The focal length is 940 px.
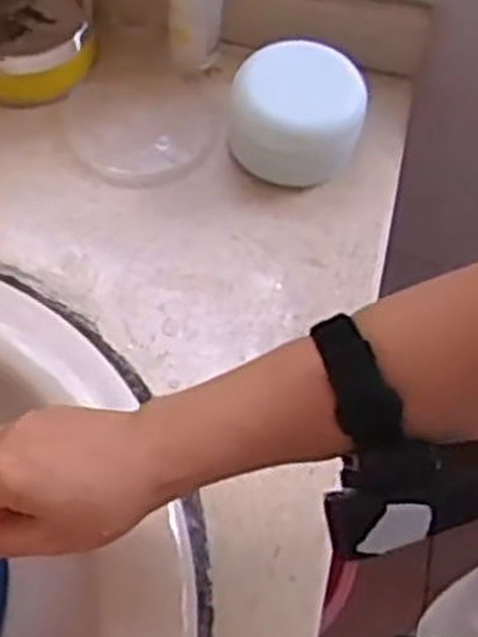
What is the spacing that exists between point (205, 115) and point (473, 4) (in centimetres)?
20.6

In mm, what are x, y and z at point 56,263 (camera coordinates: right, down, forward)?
(-124, -38, 628)

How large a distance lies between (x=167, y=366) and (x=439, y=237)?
0.36 metres

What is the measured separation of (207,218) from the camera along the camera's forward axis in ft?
2.12

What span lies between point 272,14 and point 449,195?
23.3 cm

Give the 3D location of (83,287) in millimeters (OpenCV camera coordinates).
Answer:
(-105, -21, 620)

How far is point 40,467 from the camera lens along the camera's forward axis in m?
0.43

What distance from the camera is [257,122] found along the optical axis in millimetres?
617

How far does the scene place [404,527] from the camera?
0.42 meters

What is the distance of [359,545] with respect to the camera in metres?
0.43

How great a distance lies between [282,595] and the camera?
538 mm

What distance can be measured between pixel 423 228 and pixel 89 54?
346 millimetres

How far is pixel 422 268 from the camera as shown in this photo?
89.1 centimetres

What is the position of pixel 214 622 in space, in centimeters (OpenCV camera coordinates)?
(-1.5, 16.7, 53.0)

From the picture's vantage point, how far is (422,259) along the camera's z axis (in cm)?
88.2

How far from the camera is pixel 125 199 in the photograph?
0.65m
